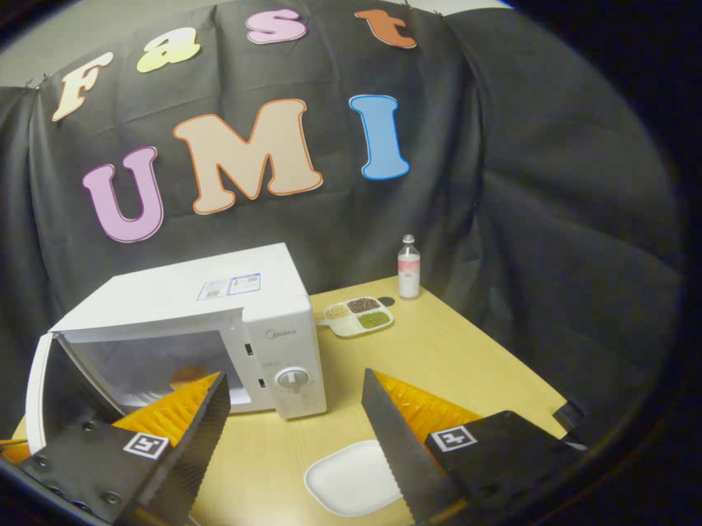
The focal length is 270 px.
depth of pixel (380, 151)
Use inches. Somewhere near 27.3 in.
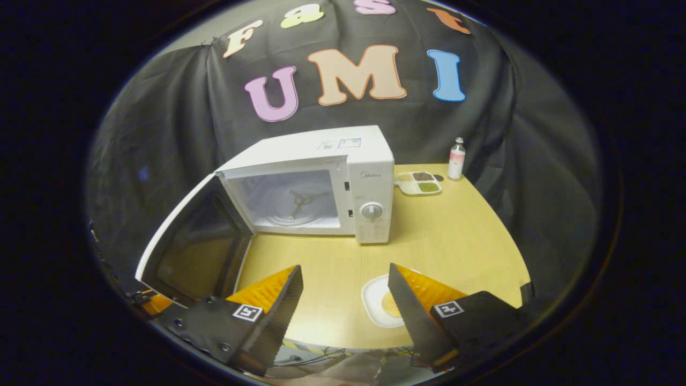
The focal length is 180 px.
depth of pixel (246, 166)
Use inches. Somewhere near 12.8 in.
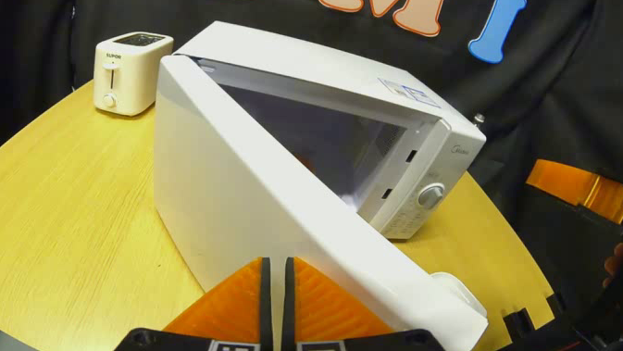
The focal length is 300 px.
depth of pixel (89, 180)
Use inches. Somewhere near 14.0 in.
